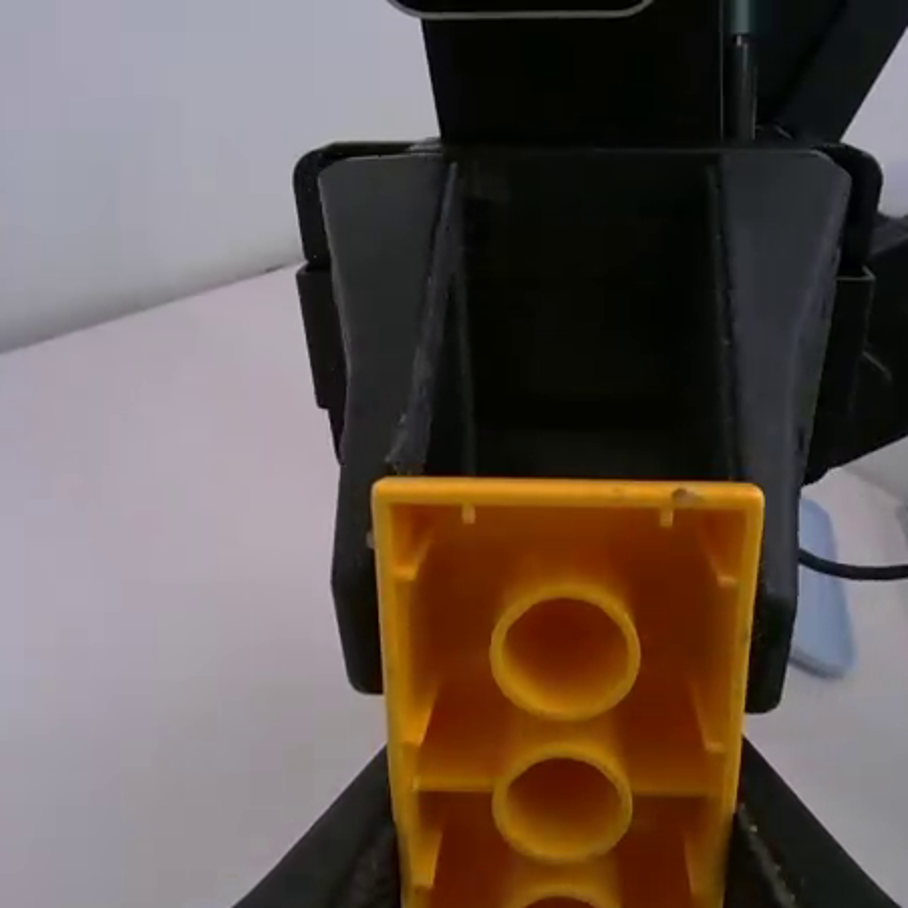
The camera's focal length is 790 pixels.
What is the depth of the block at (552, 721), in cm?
7.4
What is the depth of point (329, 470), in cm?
49.1
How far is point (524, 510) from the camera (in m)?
0.071
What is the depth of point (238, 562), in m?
0.393
